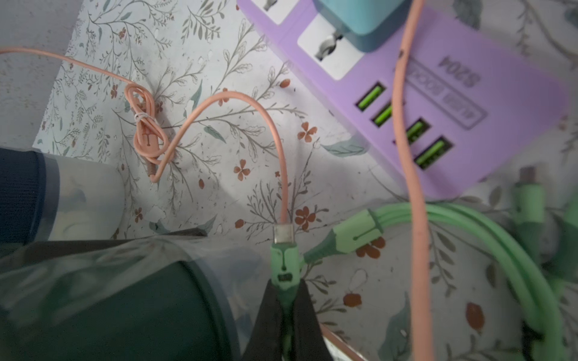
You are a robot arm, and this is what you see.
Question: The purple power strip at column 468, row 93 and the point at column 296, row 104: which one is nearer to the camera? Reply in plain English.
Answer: Checking the purple power strip at column 468, row 93 against the point at column 296, row 104, the one with less depth is the purple power strip at column 468, row 93.

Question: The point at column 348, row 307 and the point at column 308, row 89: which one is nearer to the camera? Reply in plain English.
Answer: Checking the point at column 348, row 307 against the point at column 308, row 89, the one with less depth is the point at column 348, row 307.

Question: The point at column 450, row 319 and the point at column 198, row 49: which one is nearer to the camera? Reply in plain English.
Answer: Checking the point at column 450, row 319 against the point at column 198, row 49, the one with less depth is the point at column 450, row 319.

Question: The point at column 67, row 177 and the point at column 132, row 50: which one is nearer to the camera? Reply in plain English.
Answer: Checking the point at column 67, row 177 against the point at column 132, row 50, the one with less depth is the point at column 67, row 177.

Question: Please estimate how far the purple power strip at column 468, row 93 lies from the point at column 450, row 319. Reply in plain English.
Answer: The purple power strip at column 468, row 93 and the point at column 450, row 319 sit about 8.6 centimetres from each other.

